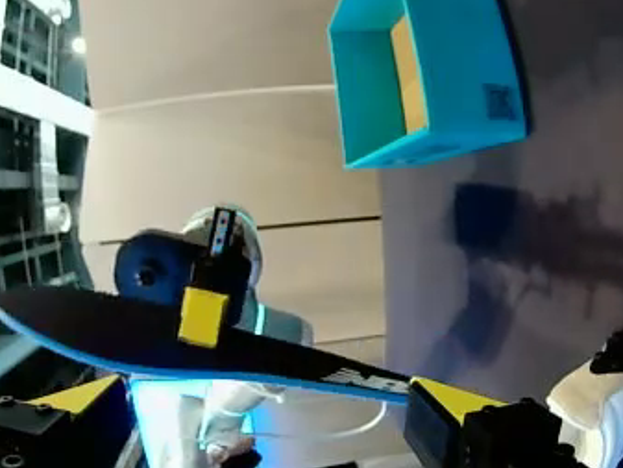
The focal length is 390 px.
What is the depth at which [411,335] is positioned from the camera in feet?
2.792

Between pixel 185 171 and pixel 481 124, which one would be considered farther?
pixel 185 171

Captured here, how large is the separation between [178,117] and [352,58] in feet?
4.196

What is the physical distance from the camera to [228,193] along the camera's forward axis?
166.9 cm

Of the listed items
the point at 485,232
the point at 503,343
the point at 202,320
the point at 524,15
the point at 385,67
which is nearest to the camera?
the point at 202,320

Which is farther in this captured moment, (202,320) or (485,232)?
(485,232)

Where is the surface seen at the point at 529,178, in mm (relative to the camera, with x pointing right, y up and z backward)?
(266, 67, -416)

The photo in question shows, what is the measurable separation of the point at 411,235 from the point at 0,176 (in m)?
6.264

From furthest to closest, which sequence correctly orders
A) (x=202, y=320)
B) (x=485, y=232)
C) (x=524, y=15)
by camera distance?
(x=485, y=232)
(x=524, y=15)
(x=202, y=320)

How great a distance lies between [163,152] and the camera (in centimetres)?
169.0

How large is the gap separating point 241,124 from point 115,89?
70.0 cm

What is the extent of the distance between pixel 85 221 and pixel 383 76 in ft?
4.737

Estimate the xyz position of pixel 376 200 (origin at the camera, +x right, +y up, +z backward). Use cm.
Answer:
(29.4, 15.0, -174.5)

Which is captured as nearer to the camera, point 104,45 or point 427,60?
point 427,60

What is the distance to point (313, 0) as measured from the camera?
1.705 meters

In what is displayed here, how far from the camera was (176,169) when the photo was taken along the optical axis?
1672 millimetres

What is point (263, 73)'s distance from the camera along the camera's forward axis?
1839 mm

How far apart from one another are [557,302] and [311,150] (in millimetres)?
1495

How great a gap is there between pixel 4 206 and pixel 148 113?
16.466 feet

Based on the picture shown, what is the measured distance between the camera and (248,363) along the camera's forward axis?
0.192 metres

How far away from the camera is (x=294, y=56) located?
1.826 metres

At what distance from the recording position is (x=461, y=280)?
609mm

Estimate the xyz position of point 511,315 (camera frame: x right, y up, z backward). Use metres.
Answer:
(0.273, -0.107, -0.471)
